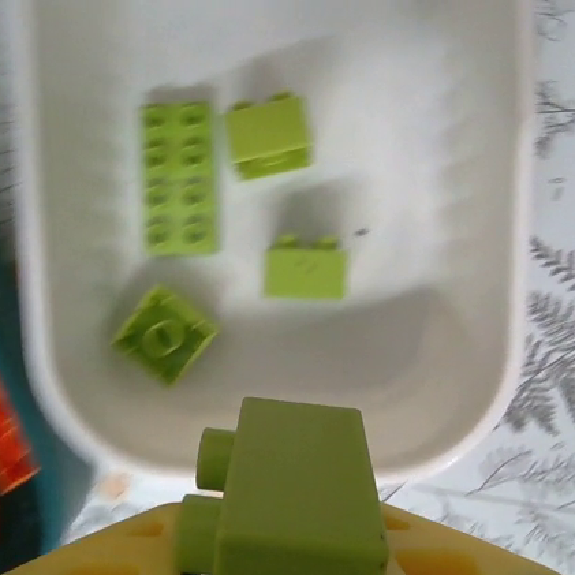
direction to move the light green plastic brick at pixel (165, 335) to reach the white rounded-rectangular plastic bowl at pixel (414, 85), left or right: right
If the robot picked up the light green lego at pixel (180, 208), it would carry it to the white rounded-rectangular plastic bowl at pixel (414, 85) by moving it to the right in the frame.
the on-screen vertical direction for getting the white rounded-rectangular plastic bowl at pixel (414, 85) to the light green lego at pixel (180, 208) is down
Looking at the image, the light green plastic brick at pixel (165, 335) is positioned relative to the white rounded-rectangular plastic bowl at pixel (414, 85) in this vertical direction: down.
